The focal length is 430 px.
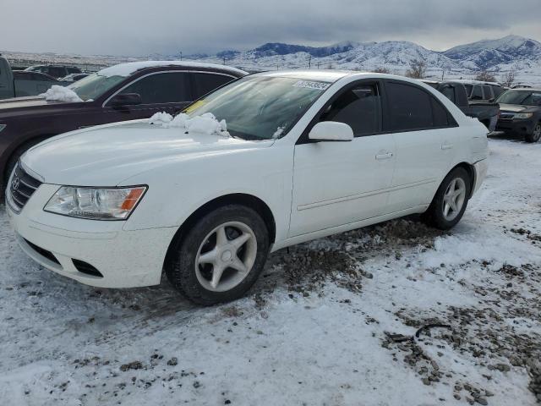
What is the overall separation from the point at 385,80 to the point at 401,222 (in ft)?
5.43

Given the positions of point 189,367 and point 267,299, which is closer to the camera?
point 189,367

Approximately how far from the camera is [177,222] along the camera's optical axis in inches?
106

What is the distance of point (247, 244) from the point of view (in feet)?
10.3

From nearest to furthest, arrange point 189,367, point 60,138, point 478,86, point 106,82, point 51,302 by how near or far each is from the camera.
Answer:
1. point 189,367
2. point 51,302
3. point 60,138
4. point 106,82
5. point 478,86

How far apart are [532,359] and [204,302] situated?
213 cm

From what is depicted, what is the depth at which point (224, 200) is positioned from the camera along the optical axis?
9.66 ft

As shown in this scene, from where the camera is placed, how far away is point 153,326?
2.83m

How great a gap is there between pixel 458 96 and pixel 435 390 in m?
9.25

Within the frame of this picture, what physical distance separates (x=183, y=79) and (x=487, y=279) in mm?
4746

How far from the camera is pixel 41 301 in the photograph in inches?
119

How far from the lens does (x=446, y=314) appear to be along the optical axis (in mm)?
3182

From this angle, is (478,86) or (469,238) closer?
(469,238)

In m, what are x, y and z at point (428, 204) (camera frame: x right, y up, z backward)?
(1.68, -0.01, -4.60)

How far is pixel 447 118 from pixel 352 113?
150cm

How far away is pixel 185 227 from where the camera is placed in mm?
2791

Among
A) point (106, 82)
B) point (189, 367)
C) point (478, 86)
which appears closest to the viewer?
point (189, 367)

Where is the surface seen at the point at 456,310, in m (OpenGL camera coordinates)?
(1.39, -0.81, -3.24)

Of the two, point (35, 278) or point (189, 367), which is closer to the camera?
point (189, 367)

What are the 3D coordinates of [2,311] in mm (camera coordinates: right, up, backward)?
(-1774, -718, -2859)

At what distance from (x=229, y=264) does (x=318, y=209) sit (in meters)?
0.86

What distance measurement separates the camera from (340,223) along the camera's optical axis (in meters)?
3.71

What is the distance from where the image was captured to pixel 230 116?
373 cm
